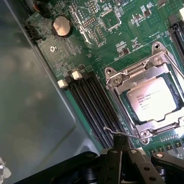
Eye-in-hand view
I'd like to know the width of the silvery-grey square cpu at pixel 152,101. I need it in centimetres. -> roughly 4 centimetres
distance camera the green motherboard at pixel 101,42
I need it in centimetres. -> 16 centimetres from the camera.
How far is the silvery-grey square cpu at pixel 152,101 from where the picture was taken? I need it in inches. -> Roughly 6 inches.
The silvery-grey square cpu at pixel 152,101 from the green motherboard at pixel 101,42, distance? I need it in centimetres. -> My estimate is 8 centimetres.
